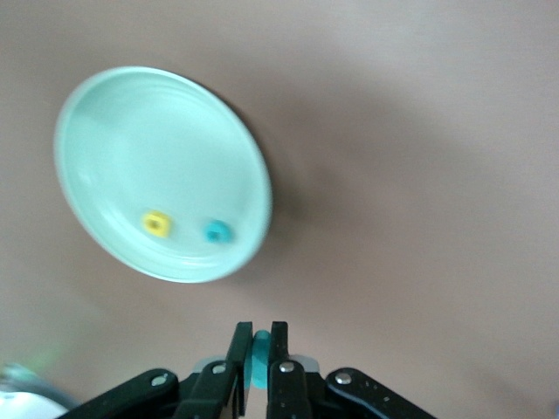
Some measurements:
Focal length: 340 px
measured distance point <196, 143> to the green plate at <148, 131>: 4.5cm
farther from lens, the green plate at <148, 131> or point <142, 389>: the green plate at <148, 131>
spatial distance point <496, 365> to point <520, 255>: 12.9cm
